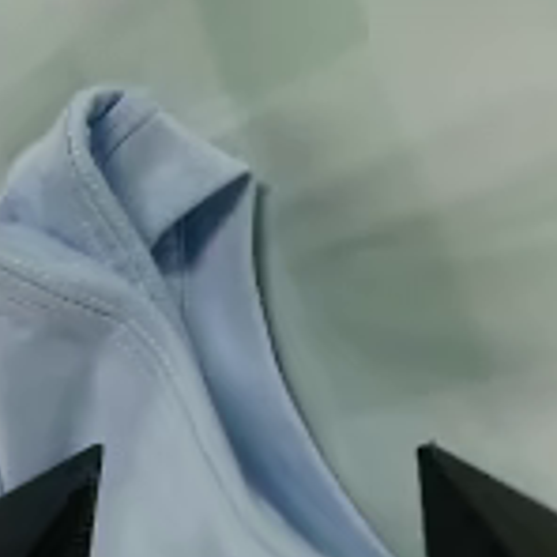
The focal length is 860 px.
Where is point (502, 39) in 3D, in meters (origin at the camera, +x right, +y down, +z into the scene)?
(0.048, -0.052, 0.190)

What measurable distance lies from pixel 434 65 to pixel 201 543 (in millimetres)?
137

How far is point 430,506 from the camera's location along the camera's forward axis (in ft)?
0.613

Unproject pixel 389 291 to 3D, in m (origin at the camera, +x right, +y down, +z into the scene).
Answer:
(0.027, 0.003, 0.209)

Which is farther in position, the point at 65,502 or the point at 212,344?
the point at 212,344

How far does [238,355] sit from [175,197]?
0.045 meters

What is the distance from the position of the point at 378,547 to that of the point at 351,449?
0.082 feet

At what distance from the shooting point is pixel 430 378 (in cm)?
20.7

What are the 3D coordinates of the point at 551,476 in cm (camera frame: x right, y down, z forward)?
(6.1, 4.5, 19.5)

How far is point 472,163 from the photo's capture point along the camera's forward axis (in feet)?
0.644

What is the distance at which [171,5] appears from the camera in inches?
9.02

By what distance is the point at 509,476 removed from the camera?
200mm

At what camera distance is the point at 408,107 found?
0.202 metres

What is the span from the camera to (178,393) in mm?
232

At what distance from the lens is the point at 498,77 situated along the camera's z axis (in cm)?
19.2

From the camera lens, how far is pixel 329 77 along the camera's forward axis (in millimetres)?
210

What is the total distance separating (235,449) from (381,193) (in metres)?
0.080

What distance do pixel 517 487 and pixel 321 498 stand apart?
50 millimetres
